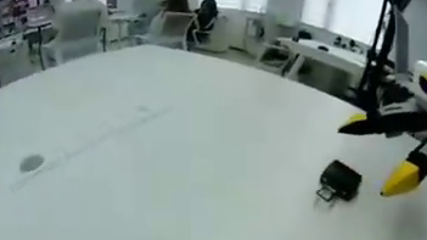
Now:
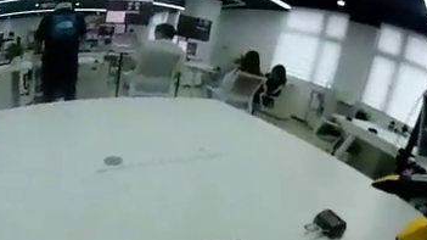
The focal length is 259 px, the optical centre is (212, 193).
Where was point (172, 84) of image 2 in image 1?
[98, 42]
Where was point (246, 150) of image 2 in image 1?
[197, 96]
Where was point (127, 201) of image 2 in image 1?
[55, 228]
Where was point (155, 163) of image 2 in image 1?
[83, 150]
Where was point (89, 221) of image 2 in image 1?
out of view
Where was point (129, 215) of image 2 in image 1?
out of view
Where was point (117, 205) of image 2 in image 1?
out of view
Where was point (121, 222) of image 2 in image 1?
out of view
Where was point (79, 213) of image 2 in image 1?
out of view
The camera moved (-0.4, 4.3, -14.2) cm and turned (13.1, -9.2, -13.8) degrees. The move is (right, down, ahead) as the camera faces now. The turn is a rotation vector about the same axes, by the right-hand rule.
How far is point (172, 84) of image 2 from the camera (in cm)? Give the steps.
Match in image 1: (98, 42)
Lens distortion: too large to triangulate
Depth by eye ≈ 279.4 cm
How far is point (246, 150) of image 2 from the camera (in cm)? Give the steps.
Match in image 1: (197, 96)
Lens distortion: too large to triangulate
Depth by eye ≈ 70.8 cm
